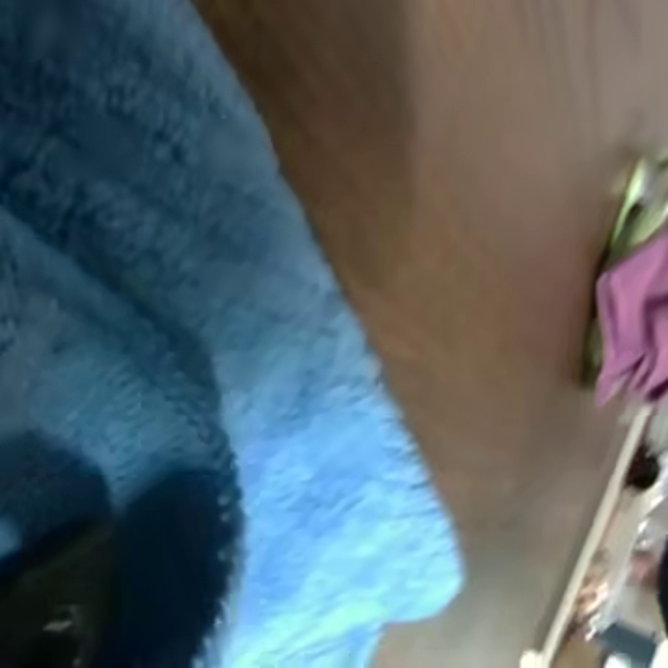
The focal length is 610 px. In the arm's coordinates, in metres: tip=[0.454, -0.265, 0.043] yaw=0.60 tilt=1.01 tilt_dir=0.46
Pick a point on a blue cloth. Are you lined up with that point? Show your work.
Blue cloth: pixel (78, 353)
Spot straight below the gripper: (239, 473)
Gap right in the picture: about -0.017 m
Gap up in the picture: about 0.032 m
Picture right, in the arm's axes = (cos(yaw), sin(yaw)) = (cos(0.60), sin(0.60)) = (0.825, 0.565)
Picture up, in the arm's axes = (-sin(yaw), cos(yaw)) = (-0.565, 0.825)
Move = gap right * picture right + gap up * picture up = -0.017 * (0.825, 0.565) + 0.032 * (-0.565, 0.825) = (-0.032, 0.017) m
Goal = tip + move = (0.454, -0.265) + (-0.032, 0.017) = (0.422, -0.248) m
Length of the move = sqrt((-0.032)^2 + 0.017^2) = 0.036 m
Lined up (within 0.02 m)? 0.036 >= 0.02, so no
